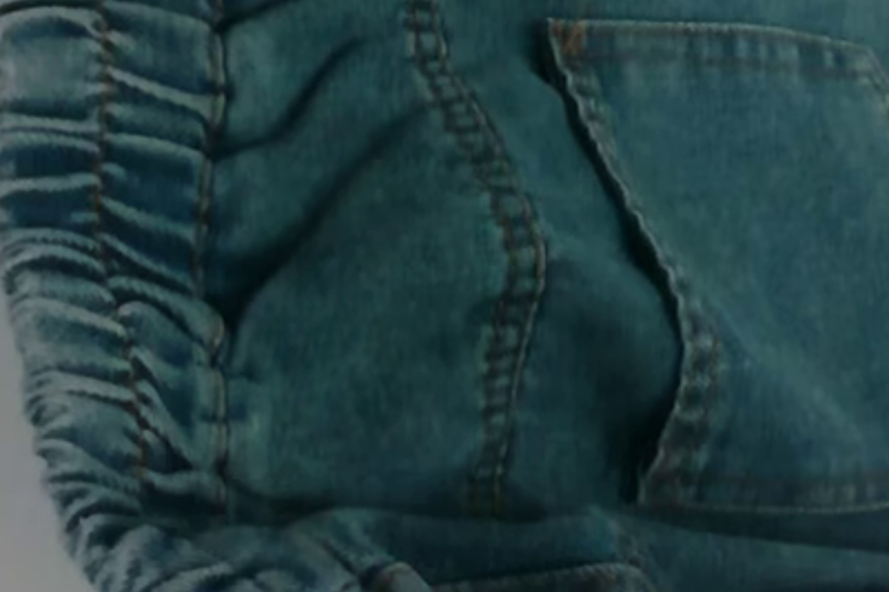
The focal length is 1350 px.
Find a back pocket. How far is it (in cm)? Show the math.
Location: (759, 158)
Endpoints: (740, 28), (836, 511)
Span in pixels = √((836 − 740)² + (511 − 28)²) = 492 px
True span ≈ 12.0 cm
Depth = focal length × true span ÷ span in pixels = 1350 × 12.0 ÷ 492 = 32.9 cm
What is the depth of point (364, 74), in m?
0.27
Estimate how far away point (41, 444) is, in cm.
22.9
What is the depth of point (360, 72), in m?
0.27
